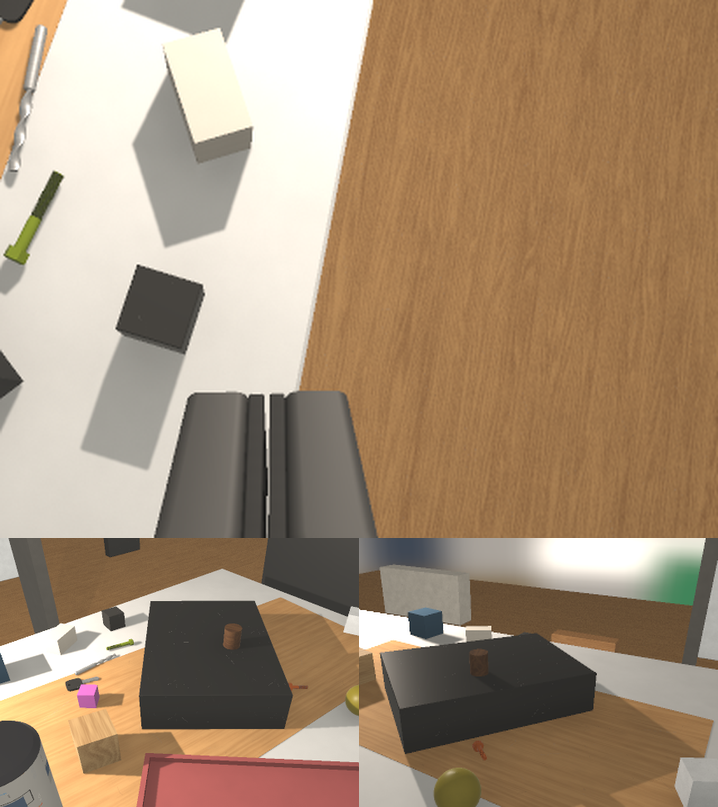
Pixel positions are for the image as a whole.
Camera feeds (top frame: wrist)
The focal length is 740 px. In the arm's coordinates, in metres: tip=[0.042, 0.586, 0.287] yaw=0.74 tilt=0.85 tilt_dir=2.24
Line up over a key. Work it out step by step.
Key: pixel (3, 5)
Spot straight below the gripper: (242, 419)
Gap right in the picture: about -0.113 m
Gap up in the picture: about 0.199 m
Picture right, in the arm's axes = (cos(yaw), sin(yaw)) = (cos(0.74), sin(0.74)) = (0.738, 0.674)
Picture up, in the arm's axes = (-sin(yaw), cos(yaw)) = (-0.674, 0.738)
Move = gap right * picture right + gap up * picture up = -0.113 * (0.738, 0.674) + 0.199 * (-0.674, 0.738) = (-0.218, 0.071) m
Target = tip + move = (0.042, 0.586) + (-0.218, 0.071) = (-0.176, 0.657) m
Distance to move = sqrt((-0.218)^2 + 0.071^2) = 0.229 m
Lined up already (within 0.02 m)? 0.229 >= 0.02, so no
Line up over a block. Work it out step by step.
Block: pixel (209, 95)
Spot straight below the gripper: (242, 419)
Gap right in the picture: about -0.013 m
Gap up in the picture: about 0.143 m
Picture right, in the arm's axes = (cos(yaw), sin(yaw)) = (cos(0.74), sin(0.74)) = (0.738, 0.674)
Picture up, in the arm's axes = (-sin(yaw), cos(yaw)) = (-0.674, 0.738)
Move = gap right * picture right + gap up * picture up = -0.013 * (0.738, 0.674) + 0.143 * (-0.674, 0.738) = (-0.106, 0.097) m
Target = tip + move = (0.042, 0.586) + (-0.106, 0.097) = (-0.064, 0.683) m
Distance to move = sqrt((-0.106)^2 + 0.097^2) = 0.144 m
Lined up already (within 0.02 m)? 0.144 >= 0.02, so no
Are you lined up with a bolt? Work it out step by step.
Bolt: pixel (33, 221)
Spot straight below the gripper: (242, 419)
Gap right in the picture: about -0.094 m
Gap up in the picture: about 0.091 m
Picture right, in the arm's axes = (cos(yaw), sin(yaw)) = (cos(0.74), sin(0.74)) = (0.738, 0.674)
Picture up, in the arm's axes = (-sin(yaw), cos(yaw)) = (-0.674, 0.738)
Move = gap right * picture right + gap up * picture up = -0.094 * (0.738, 0.674) + 0.091 * (-0.674, 0.738) = (-0.131, 0.004) m
Target = tip + move = (0.042, 0.586) + (-0.131, 0.004) = (-0.089, 0.590) m
Distance to move = sqrt((-0.131)^2 + 0.004^2) = 0.131 m
Lined up (within 0.02 m)? 0.131 >= 0.02, so no
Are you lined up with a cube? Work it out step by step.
Cube: pixel (159, 308)
Spot straight below the gripper: (242, 419)
Gap right in the picture: about -0.034 m
Gap up in the picture: about 0.047 m
Picture right, in the arm's axes = (cos(yaw), sin(yaw)) = (cos(0.74), sin(0.74)) = (0.738, 0.674)
Picture up, in the arm's axes = (-sin(yaw), cos(yaw)) = (-0.674, 0.738)
Move = gap right * picture right + gap up * picture up = -0.034 * (0.738, 0.674) + 0.047 * (-0.674, 0.738) = (-0.057, 0.012) m
Target = tip + move = (0.042, 0.586) + (-0.057, 0.012) = (-0.015, 0.598) m
Distance to move = sqrt((-0.057)^2 + 0.012^2) = 0.058 m
Lined up (within 0.02 m)? 0.058 >= 0.02, so no
